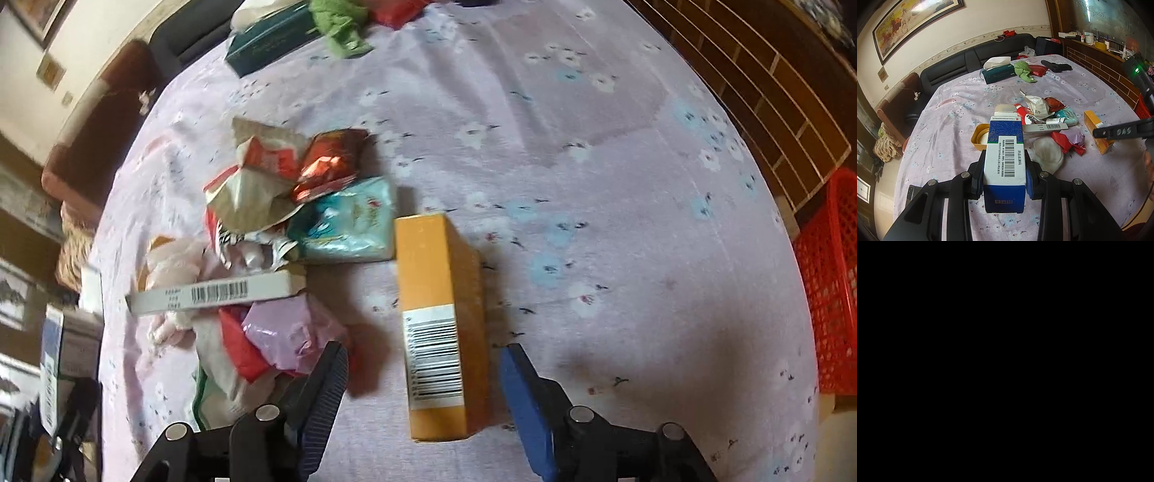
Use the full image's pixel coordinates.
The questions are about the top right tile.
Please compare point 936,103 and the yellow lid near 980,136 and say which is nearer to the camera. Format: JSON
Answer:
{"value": "yellow lid near 980,136"}
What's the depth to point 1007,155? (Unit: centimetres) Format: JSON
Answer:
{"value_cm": 9.2}
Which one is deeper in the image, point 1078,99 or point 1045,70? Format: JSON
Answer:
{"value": "point 1045,70"}
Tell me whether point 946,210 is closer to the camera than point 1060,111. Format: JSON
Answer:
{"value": true}
